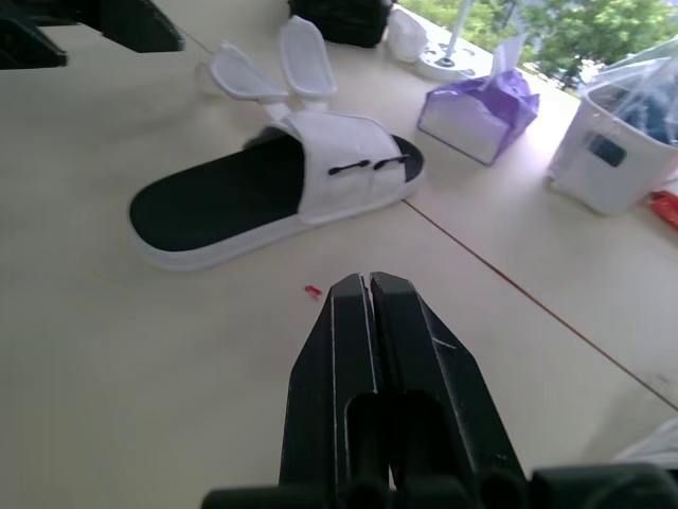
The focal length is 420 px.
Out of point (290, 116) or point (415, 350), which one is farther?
point (290, 116)

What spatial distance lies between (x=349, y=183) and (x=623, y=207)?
258 millimetres

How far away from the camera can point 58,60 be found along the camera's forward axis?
0.202 m

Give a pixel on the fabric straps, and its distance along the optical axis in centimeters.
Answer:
(301,53), 36.5 centimeters

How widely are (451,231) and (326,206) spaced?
0.365ft

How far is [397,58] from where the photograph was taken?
0.551 m

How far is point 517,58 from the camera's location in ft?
1.335

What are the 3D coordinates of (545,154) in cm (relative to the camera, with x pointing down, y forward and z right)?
(-11.3, 45.6, 22.8)

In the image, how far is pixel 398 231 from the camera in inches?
13.33

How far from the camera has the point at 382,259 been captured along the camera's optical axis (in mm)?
317

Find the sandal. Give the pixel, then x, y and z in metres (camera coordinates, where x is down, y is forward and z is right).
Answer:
(265, 195), at (-0.045, 0.304, -0.054)

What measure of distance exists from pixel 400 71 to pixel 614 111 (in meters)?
0.266

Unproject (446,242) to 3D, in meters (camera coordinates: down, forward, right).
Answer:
(-0.012, 0.340, 0.088)

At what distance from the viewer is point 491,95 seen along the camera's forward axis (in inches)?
14.88

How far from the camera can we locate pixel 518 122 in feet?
1.258

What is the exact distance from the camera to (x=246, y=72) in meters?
0.344

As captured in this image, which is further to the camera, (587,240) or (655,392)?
(587,240)

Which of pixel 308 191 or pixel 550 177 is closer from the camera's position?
pixel 308 191

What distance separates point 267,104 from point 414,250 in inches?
6.91
